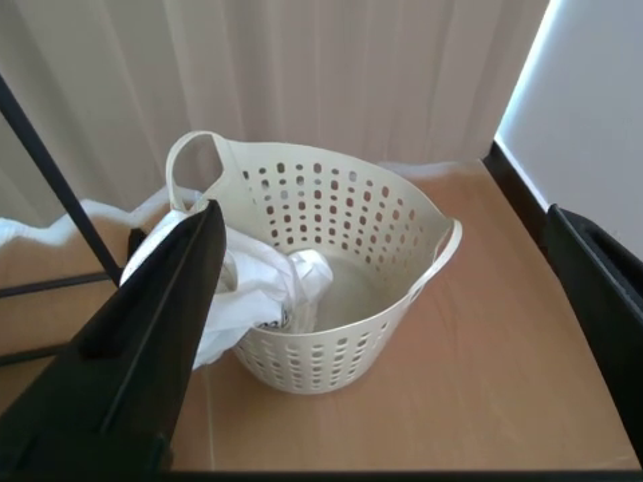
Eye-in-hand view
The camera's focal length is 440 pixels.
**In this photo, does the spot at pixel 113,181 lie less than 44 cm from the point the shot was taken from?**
no

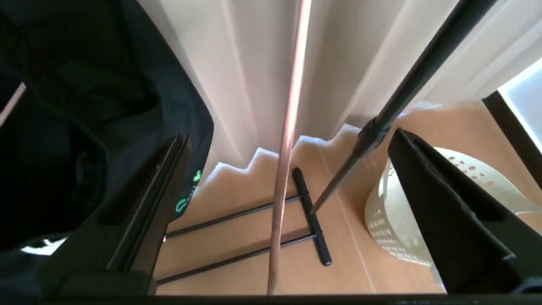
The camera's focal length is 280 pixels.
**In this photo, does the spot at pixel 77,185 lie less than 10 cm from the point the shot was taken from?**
no

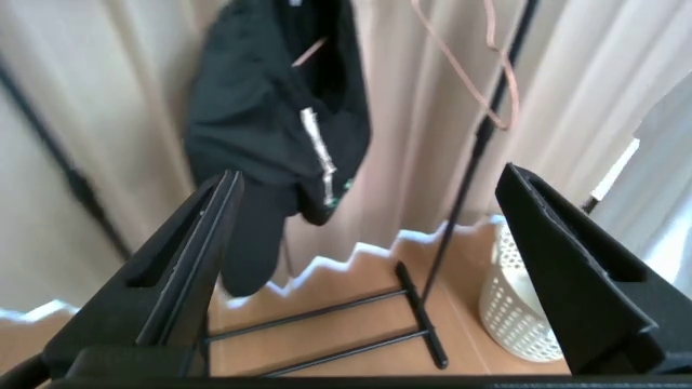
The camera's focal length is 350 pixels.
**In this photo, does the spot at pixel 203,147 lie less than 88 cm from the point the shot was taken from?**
yes

